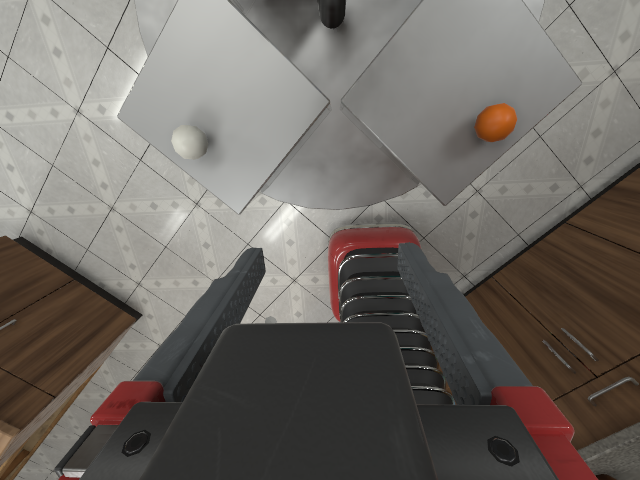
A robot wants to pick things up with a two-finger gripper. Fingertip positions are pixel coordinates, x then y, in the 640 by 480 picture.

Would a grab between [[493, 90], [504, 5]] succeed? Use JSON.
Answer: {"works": false, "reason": "misses"}

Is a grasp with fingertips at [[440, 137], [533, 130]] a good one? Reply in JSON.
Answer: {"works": true}

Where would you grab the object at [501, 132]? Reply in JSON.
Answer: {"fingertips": [[481, 157], [494, 85]]}

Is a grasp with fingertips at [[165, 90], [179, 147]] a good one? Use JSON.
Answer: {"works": false, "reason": "finger_hits_object"}

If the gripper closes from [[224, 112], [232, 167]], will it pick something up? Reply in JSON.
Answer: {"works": false, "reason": "misses"}

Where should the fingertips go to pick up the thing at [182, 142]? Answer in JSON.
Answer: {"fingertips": [[188, 107], [204, 172]]}

